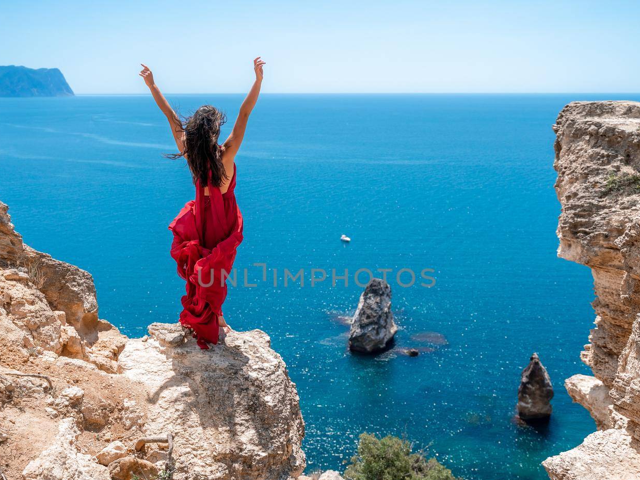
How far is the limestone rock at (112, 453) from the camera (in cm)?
624.2
